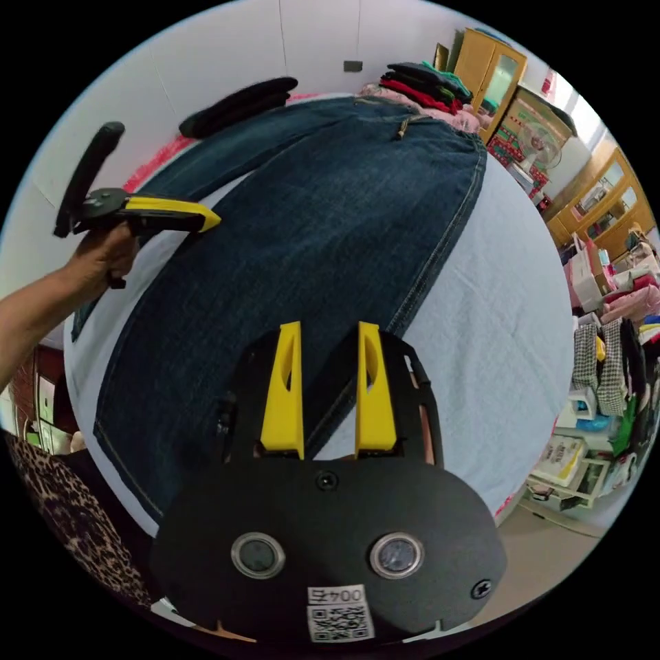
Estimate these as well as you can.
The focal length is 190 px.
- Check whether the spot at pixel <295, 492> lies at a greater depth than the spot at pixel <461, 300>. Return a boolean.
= False
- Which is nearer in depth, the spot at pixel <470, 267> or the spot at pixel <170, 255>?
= spot at pixel <470, 267>
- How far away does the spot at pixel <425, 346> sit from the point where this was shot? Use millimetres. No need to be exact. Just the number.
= 143
